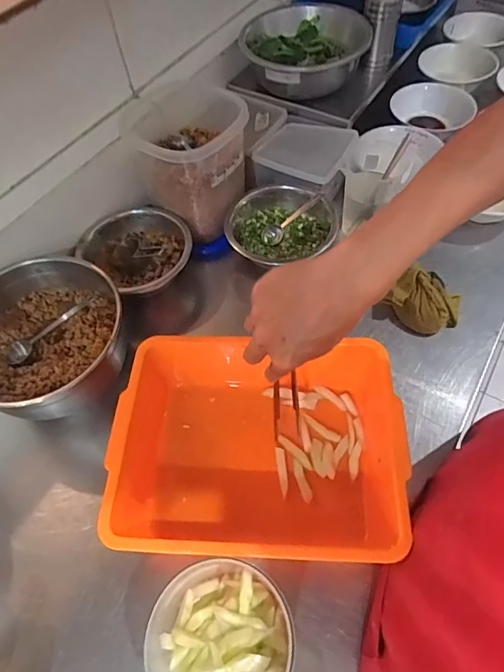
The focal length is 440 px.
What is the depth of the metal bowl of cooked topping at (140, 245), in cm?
67.8
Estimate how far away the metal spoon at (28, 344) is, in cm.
59.6
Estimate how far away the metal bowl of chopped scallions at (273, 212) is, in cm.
70.2
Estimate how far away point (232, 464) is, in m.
0.455
